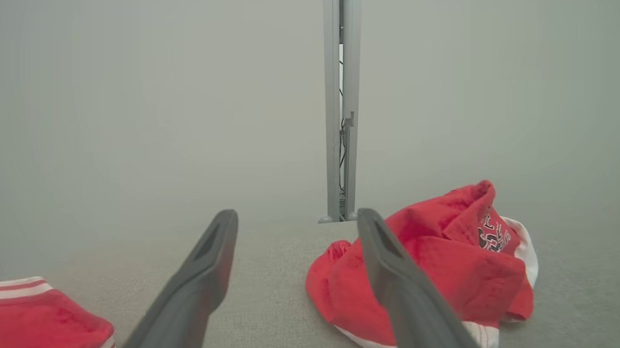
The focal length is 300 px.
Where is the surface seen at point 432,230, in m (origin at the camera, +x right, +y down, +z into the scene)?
(0.099, 0.046, 0.247)

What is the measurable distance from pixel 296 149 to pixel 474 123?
41.5cm

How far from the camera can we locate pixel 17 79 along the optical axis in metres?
0.578

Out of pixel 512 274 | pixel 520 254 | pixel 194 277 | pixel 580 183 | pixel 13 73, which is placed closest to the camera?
pixel 194 277

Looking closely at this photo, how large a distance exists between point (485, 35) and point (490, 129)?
0.209 metres

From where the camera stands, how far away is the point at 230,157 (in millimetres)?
685

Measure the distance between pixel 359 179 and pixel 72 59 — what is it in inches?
26.30

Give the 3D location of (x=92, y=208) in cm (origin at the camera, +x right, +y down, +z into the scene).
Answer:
(-51.8, 8.3, 69.5)

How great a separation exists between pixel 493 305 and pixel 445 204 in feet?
0.279

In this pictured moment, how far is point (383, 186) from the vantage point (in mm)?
754

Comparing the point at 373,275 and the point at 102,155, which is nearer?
the point at 373,275

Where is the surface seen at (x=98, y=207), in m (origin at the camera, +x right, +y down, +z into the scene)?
(-0.503, 0.080, 0.696)

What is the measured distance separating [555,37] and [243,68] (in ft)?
2.198

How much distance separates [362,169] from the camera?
0.738m

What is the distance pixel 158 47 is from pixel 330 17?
0.349 metres

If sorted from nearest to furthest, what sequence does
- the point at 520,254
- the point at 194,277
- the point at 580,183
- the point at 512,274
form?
the point at 194,277, the point at 512,274, the point at 520,254, the point at 580,183

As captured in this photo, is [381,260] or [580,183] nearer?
[381,260]

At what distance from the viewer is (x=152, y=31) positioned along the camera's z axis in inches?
22.83

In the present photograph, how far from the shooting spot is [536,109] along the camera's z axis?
2.291ft

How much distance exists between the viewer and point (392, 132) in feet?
2.319

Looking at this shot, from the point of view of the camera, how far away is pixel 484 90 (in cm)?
68.0

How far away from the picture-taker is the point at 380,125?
70.1 cm

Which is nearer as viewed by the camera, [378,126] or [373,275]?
[373,275]
